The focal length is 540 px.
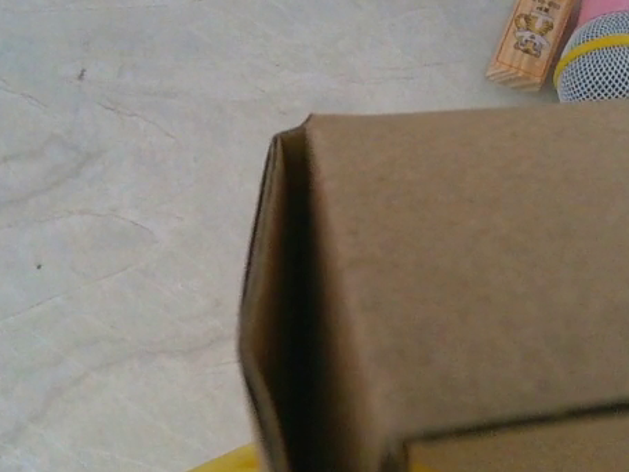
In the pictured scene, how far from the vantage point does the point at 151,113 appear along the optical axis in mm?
308

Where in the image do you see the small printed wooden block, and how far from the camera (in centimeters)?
(531,31), 29.9 centimeters

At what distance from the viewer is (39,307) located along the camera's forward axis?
28.5 cm

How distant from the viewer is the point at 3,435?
270 millimetres

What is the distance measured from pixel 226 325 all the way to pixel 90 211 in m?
0.10

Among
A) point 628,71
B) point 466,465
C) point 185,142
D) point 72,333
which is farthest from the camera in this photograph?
point 185,142

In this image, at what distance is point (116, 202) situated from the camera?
0.30 metres

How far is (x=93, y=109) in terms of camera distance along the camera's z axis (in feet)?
1.01

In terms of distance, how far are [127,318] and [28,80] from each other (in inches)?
6.03

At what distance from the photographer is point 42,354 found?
279 millimetres

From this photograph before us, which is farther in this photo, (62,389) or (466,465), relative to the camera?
(62,389)

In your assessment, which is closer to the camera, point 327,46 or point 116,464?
point 116,464

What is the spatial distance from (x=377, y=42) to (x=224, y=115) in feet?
0.32

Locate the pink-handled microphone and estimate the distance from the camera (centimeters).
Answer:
(614,54), 25.8 centimeters

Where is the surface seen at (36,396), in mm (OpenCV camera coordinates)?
(-145, 84, 274)

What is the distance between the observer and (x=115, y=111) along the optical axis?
1.015 ft

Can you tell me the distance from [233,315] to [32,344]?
0.11m

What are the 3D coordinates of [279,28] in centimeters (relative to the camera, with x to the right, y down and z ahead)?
(-2.0, -12.0, 31.9)

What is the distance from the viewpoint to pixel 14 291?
0.941ft
